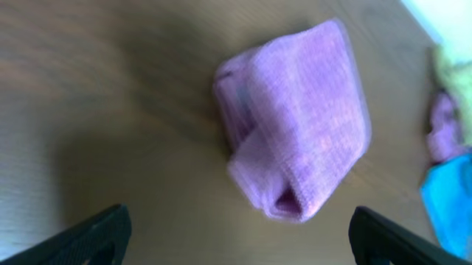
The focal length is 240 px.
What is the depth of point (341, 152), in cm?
20.5
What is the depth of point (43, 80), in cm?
12.6
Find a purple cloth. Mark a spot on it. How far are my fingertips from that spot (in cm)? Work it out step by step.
Where the fingertips would meet: at (235, 217), depth ≈ 9.5 cm
Purple cloth: at (289, 93), depth ≈ 17.1 cm
Ahead = object depth - fingertip depth = 17.1 - 9.5 = 7.6 cm
Right of the fingertips ≈ 3.7 cm
Down from the fingertips ≈ -6.2 cm
Distance = √(ahead² + right² + down²) = √(7.6² + 3.7² + (-6.2)²) = 10.5 cm
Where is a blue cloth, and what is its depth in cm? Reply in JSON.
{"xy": [446, 188], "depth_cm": 41.8}
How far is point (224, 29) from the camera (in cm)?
19.7
